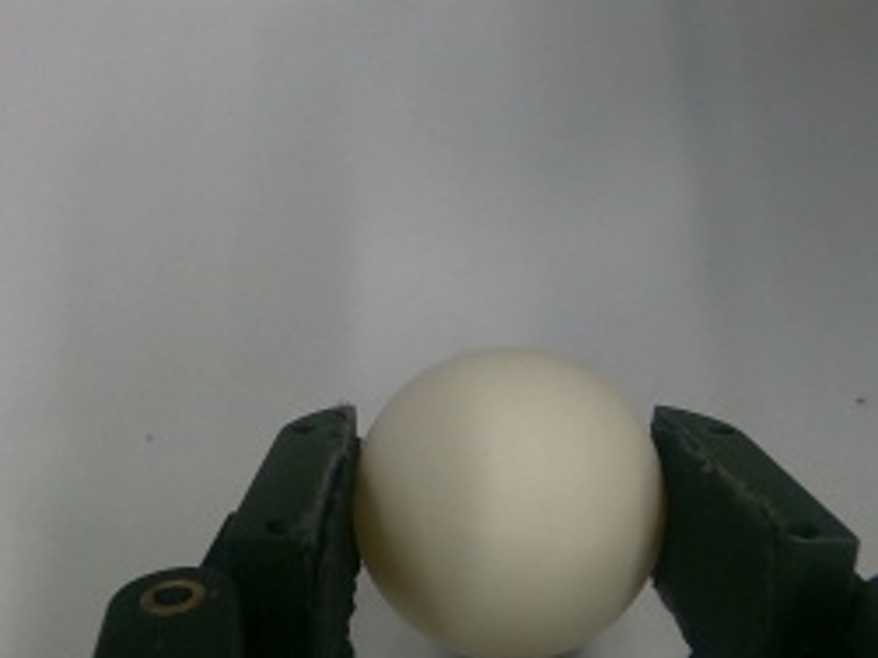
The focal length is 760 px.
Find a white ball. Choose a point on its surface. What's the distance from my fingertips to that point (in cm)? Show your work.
Where the fingertips would meet: pixel (502, 470), depth ≈ 11.4 cm
White ball: pixel (512, 481), depth ≈ 7.3 cm
Ahead = object depth − fingertip depth = 7.3 − 11.4 = -4.1 cm
Right of the fingertips ≈ -0.2 cm
Down from the fingertips ≈ -0.2 cm
Distance = √(ahead² + right² + down²) = √((-4.1)² + (-0.2)² + (-0.2)²) = 4.1 cm
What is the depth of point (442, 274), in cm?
15.8
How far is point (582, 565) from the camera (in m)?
0.074
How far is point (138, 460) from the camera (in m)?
0.153
